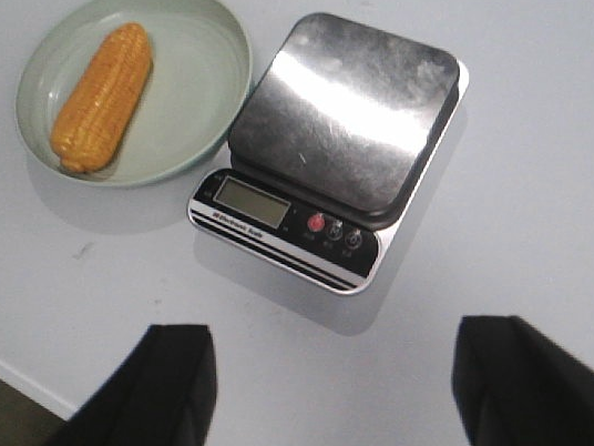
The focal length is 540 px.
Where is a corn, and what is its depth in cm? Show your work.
Position in the image: (92, 121)
Edges: (69, 170), (137, 23)
Size in pixels = √((137 − 69)² + (170 − 23)²) = 162 px
Real size ≈ 13.5 cm
Distance from the camera = focal length × real size ÷ size in pixels = 540 × 13.5 ÷ 162 = 45.0 cm
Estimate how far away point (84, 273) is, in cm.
41.0
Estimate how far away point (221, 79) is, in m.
0.461
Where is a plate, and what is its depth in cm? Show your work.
Position in the image: (197, 85)
Edges: (24, 142), (243, 32)
Size in pixels = √((243 − 24)² + (142 − 32)²) = 245 px
Real size ≈ 19.5 cm
Distance from the camera = focal length × real size ÷ size in pixels = 540 × 19.5 ÷ 245 = 43.0 cm
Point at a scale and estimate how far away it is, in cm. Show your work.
Position in the image: (336, 135)
Edges: (271, 261), (382, 31)
Size in pixels = √((382 − 271)² + (261 − 31)²) = 255 px
Real size ≈ 19.6 cm
Distance from the camera = focal length × real size ÷ size in pixels = 540 × 19.6 ÷ 255 = 41.5 cm
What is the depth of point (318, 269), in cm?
36.5
